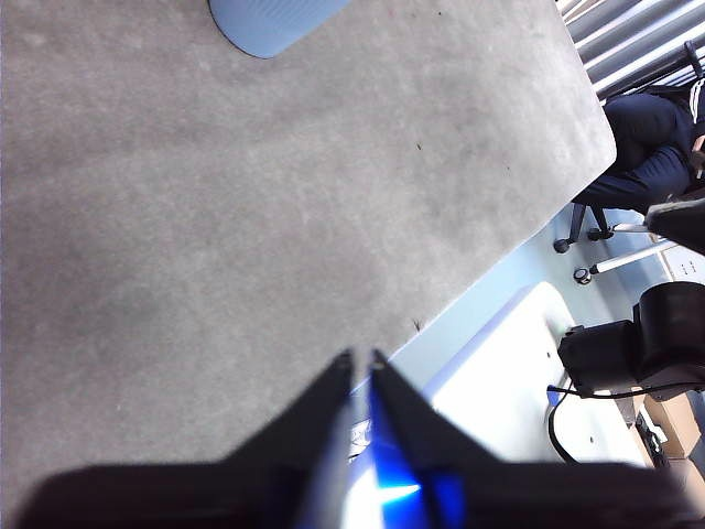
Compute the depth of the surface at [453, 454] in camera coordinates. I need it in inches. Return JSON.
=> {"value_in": 3.2}
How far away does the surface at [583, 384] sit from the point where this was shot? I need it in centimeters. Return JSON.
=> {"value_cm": 47.5}
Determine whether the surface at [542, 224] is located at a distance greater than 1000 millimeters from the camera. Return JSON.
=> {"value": false}
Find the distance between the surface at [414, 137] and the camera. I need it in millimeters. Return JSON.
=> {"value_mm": 431}
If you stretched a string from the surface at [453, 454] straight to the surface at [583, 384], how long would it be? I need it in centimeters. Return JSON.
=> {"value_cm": 44.8}
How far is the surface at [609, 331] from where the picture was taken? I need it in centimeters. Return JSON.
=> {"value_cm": 46.6}
